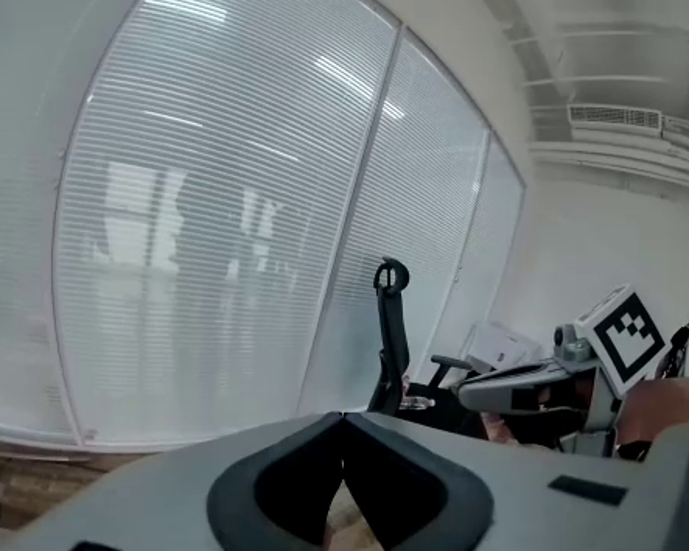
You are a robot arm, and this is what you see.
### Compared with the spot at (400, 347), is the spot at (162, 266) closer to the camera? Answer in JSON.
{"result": true}

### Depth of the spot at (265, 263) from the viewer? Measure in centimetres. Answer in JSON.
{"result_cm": 93.3}

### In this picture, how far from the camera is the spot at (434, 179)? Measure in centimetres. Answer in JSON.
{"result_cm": 139.2}

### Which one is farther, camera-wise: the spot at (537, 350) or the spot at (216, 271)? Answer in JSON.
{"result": "spot at (537, 350)"}

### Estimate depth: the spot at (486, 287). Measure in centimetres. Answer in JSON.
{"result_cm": 222.7}

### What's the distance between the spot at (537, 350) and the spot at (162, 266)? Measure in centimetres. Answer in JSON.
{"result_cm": 301.2}

